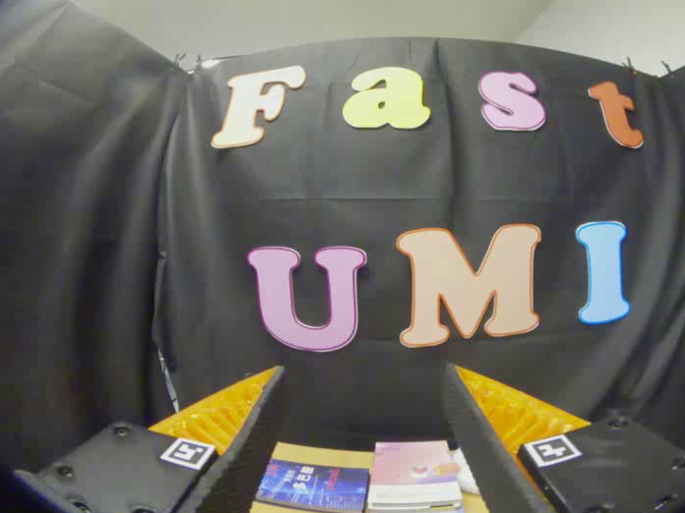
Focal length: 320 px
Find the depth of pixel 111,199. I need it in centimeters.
72.2
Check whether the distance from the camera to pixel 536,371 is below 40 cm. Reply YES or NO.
NO
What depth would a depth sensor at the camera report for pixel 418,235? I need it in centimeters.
73.5
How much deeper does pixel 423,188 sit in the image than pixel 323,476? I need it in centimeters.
19.5
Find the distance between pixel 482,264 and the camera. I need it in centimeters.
69.8
